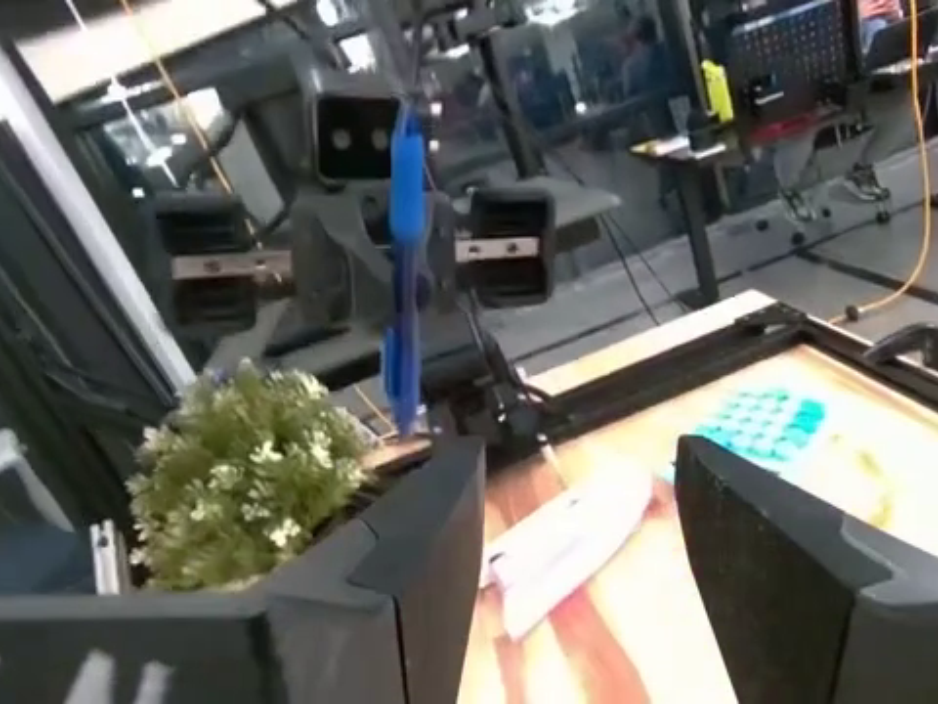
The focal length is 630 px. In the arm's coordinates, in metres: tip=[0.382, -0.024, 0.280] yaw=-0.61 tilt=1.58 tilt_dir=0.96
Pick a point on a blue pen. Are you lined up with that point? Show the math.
Blue pen: pixel (401, 351)
Spot straight below the gripper: below the picture
Error right in the picture ≈ -0.069 m
Error up in the picture ≈ 0.142 m
Picture right, in the arm's axes = (cos(yaw), sin(yaw)) = (cos(-0.61), sin(-0.61)) = (0.820, -0.573)
Picture up, in the arm's axes = (-sin(yaw), cos(yaw)) = (0.573, 0.820)
Move = error right × picture right + error up × picture up = -0.069 × (0.820, -0.573) + 0.142 × (0.573, 0.820) = (0.025, 0.156) m
Target = tip + move = (0.382, -0.024) + (0.025, 0.156) = (0.407, 0.132) m
Length of the move = √(0.025² + 0.156²) = 0.158 m
Lined up (within 0.02 m)? 0.158 ≥ 0.02, so no
